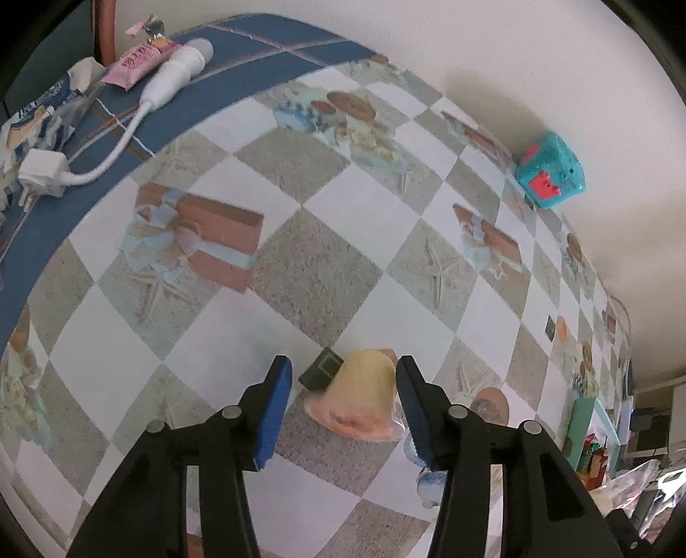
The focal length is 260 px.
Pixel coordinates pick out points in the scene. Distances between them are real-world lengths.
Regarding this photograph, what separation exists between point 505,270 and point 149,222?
0.280 meters

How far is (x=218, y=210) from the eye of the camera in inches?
5.51

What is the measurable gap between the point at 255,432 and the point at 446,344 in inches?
5.36

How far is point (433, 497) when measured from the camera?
13.1 centimetres

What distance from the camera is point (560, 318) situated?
228 millimetres

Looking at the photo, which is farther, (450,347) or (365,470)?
(450,347)

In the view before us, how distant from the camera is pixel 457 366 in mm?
163

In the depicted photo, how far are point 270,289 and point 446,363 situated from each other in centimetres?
11.9

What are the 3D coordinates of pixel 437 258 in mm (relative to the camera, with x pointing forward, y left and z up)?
(182, -69, 27)

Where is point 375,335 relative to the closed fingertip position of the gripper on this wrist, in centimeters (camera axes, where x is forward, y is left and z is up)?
(2.0, -1.9, 1.2)

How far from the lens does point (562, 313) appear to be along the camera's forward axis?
233 mm

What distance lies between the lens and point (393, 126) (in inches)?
8.51

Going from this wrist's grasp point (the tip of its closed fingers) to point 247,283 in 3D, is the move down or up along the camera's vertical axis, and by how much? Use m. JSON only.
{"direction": "up", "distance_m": 0.041}

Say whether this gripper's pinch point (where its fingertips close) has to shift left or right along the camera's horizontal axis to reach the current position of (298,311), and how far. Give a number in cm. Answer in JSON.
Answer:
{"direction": "left", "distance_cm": 2.3}

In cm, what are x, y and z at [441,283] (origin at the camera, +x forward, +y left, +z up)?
(17.7, -7.0, 0.9)

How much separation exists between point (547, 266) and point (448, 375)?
212mm

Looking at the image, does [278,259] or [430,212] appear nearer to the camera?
[278,259]

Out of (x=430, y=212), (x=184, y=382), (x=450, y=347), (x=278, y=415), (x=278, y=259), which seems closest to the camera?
(x=278, y=415)

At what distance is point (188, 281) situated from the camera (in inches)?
4.88

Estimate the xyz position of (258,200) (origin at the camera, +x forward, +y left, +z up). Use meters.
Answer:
(0.150, 0.052, 0.059)

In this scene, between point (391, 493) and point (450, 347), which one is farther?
point (450, 347)

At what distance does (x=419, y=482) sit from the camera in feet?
0.432

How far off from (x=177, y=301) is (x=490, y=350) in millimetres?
213

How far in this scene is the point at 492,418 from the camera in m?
0.162

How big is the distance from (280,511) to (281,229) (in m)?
0.162

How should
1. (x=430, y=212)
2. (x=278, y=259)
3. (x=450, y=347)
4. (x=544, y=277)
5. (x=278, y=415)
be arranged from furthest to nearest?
1. (x=544, y=277)
2. (x=430, y=212)
3. (x=450, y=347)
4. (x=278, y=259)
5. (x=278, y=415)

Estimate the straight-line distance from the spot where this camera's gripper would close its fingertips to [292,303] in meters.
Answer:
0.041
